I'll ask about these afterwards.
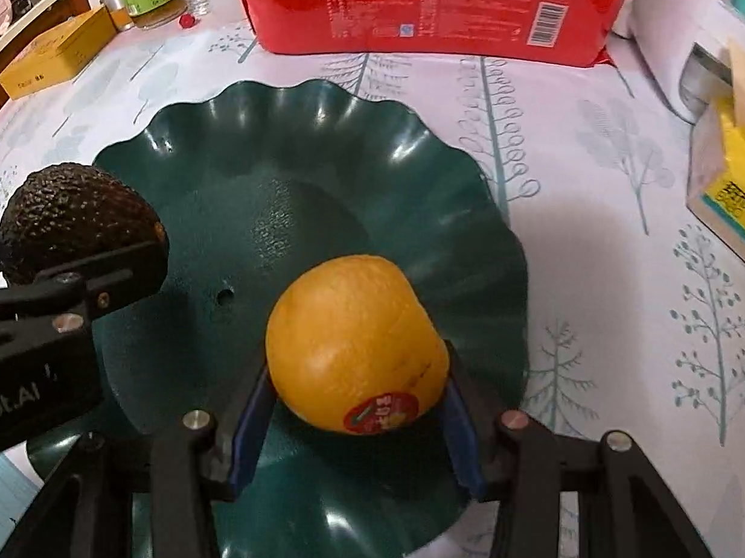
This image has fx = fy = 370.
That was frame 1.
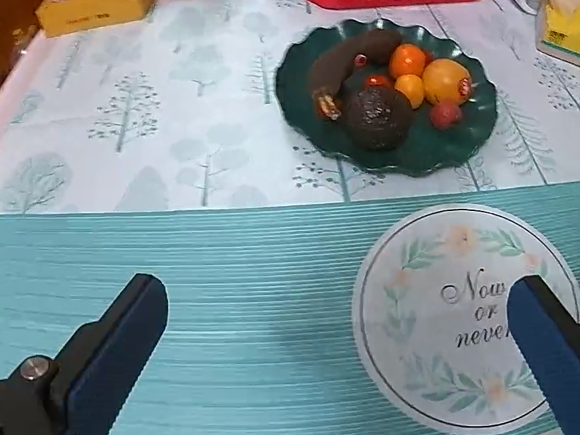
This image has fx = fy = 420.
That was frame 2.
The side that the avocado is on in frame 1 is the left.
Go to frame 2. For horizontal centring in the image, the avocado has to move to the left.
